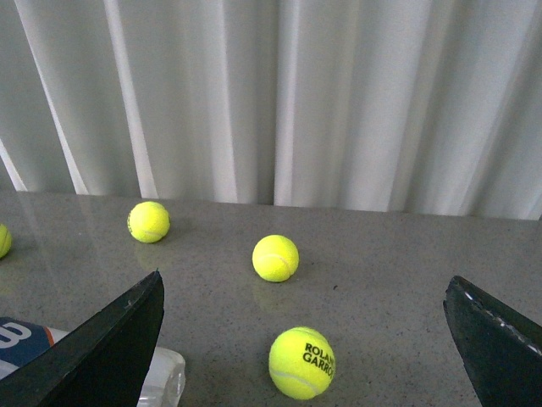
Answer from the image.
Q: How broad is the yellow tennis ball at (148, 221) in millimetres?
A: 67 millimetres.
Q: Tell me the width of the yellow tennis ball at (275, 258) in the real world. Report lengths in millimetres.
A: 65 millimetres.
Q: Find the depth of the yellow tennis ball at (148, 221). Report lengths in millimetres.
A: 545 millimetres.
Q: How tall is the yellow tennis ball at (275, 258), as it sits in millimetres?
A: 63 millimetres.
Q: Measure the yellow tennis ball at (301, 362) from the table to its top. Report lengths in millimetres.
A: 63 millimetres.
